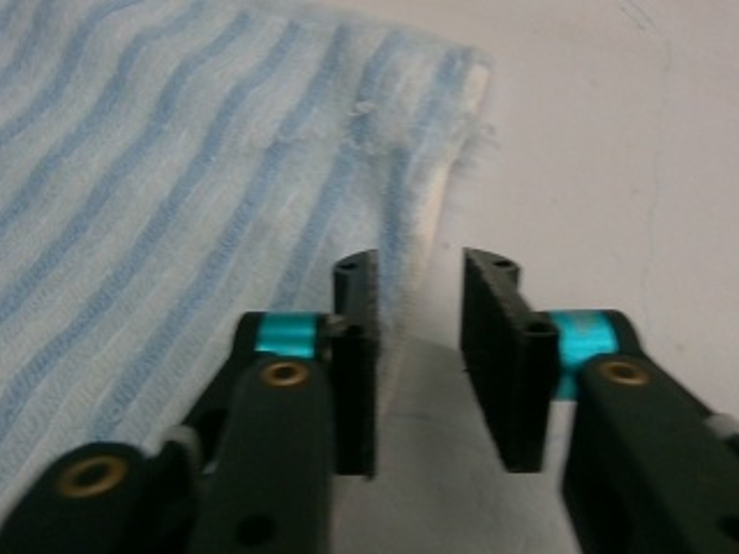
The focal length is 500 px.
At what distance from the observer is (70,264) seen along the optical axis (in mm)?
121

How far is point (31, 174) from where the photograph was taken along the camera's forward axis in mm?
135

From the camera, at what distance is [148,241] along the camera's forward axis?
125 mm

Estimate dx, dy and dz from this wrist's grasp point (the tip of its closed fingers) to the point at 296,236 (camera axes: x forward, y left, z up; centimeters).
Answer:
(1.4, 2.7, 1.7)

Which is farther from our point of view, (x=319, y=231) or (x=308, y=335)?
(x=319, y=231)

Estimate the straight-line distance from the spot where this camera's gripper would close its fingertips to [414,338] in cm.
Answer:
0.8

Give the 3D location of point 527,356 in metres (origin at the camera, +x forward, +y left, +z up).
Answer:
(0.069, -0.022, -0.011)

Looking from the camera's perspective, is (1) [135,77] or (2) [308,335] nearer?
(2) [308,335]

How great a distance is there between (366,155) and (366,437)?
8.8 cm

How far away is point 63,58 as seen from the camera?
0.529ft

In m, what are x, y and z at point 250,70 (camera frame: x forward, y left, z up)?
(0.160, 0.038, 0.066)

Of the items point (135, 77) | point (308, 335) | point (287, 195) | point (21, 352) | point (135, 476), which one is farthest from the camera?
point (135, 77)

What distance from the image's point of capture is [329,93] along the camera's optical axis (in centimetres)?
15.5

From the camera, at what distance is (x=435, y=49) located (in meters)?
0.17

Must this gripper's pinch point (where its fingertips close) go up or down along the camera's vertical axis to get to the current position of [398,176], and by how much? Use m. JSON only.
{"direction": "up", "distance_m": 0.034}

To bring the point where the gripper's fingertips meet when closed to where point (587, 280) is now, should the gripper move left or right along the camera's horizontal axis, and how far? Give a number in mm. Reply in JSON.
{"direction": "right", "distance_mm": 44}

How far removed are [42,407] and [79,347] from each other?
1.4 cm

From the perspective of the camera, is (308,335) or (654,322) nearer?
(308,335)

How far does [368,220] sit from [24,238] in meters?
0.09

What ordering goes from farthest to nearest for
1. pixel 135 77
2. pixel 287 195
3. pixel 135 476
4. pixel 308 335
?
pixel 135 77 > pixel 287 195 > pixel 308 335 > pixel 135 476

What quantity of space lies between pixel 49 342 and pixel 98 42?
11.0cm

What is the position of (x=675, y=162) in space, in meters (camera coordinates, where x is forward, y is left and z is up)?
(0.143, -0.088, 0.033)

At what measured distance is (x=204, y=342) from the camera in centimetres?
11.1

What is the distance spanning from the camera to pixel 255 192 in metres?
0.13

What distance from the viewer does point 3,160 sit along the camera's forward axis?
5.43 inches

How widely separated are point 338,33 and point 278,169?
65 millimetres

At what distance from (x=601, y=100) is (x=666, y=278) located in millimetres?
65
